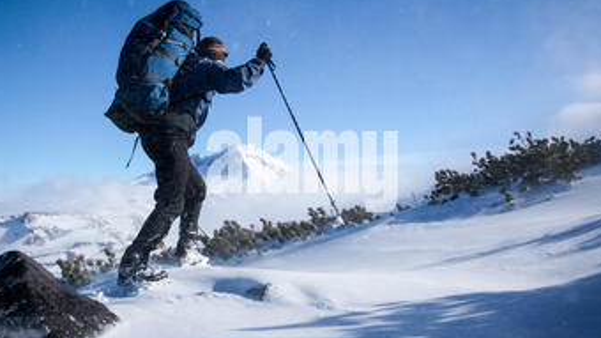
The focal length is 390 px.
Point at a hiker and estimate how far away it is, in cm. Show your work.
Location: (177, 145)
Edge pixels: (138, 280), (221, 41)
Size in pixels = √((221 − 138)² + (280 − 41)²) = 253 px
Actual size ≈ 158.5 cm
Depth = focal length × actual size ÷ size in pixels = 390 × 158.5 ÷ 253 = 244.3 cm
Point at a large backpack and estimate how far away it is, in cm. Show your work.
Location: (152, 64)
Edge pixels: (121, 130), (182, 2)
Size in pixels = √((182 − 121)² + (130 − 2)²) = 142 px
Actual size ≈ 84.7 cm
Depth = focal length × actual size ÷ size in pixels = 390 × 84.7 ÷ 142 = 232.6 cm
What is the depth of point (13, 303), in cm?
164.9
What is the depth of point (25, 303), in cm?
164.6
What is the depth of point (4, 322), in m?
1.608
